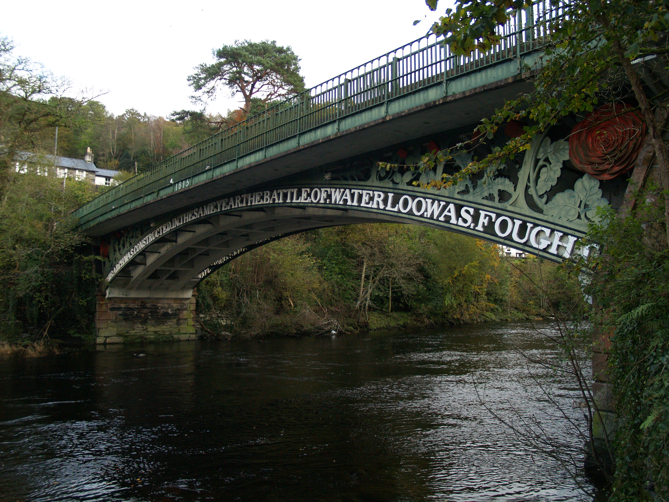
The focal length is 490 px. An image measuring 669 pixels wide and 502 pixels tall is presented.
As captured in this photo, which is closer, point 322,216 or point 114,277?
point 322,216

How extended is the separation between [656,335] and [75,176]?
53.8 metres

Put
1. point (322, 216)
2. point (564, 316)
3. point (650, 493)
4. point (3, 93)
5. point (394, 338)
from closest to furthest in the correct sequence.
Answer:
1. point (650, 493)
2. point (564, 316)
3. point (322, 216)
4. point (3, 93)
5. point (394, 338)

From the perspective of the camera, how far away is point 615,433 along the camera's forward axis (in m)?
3.96

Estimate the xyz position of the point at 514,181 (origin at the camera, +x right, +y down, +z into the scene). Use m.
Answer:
(2.53, -0.98, 6.89)

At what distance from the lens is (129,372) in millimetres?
14055

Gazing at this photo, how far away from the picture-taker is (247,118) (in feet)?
40.2

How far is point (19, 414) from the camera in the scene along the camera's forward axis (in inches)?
358

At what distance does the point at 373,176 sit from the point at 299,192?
2790 millimetres

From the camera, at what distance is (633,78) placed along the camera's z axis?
386 cm

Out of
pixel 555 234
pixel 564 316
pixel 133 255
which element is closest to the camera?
pixel 564 316

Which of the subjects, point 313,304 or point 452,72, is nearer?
point 452,72

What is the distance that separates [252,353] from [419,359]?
247 inches

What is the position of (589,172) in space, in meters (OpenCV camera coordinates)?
(3.04, -0.93, 5.87)

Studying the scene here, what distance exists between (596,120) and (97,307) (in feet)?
73.2

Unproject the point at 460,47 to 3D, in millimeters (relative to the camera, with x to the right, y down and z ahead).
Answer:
(1010, -1630, 3930)

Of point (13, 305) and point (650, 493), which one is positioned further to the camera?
point (13, 305)

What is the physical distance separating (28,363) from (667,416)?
1824cm

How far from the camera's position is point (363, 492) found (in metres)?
5.23

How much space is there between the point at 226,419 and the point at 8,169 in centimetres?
1549

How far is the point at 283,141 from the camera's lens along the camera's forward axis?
35.0ft

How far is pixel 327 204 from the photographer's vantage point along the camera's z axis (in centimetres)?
1088

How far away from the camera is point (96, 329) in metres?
22.5
